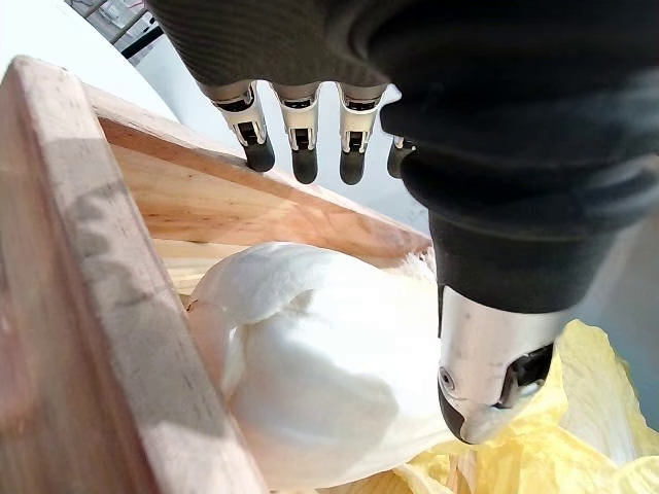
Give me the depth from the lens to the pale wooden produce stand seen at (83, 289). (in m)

0.056

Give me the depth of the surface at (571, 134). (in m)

0.042

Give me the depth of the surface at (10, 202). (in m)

0.070

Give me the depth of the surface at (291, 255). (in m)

0.112

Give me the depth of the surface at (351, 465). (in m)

0.101

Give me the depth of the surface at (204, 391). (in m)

0.063

